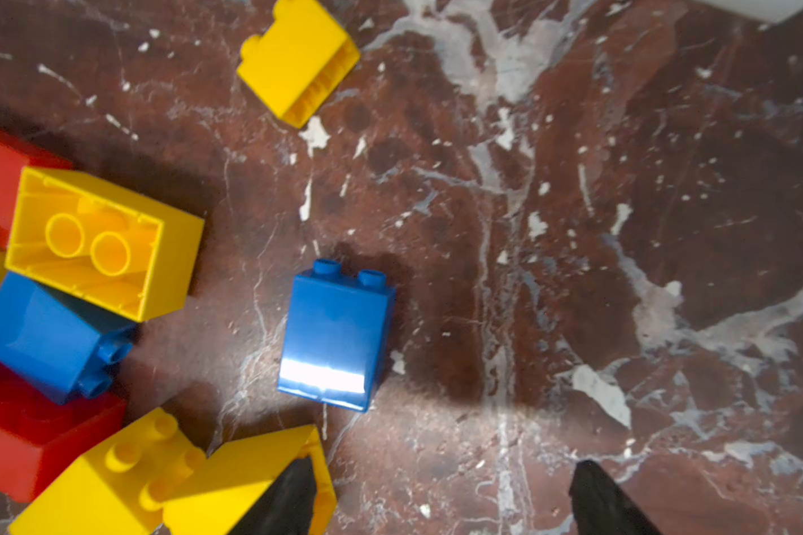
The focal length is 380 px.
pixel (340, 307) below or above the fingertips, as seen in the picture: Above.
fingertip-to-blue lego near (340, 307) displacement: Left 0.030 m, then up 0.019 m, then forward 0.042 m.
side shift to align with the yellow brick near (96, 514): Left 0.108 m.
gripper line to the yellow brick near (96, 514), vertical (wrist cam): Down 0.036 m.
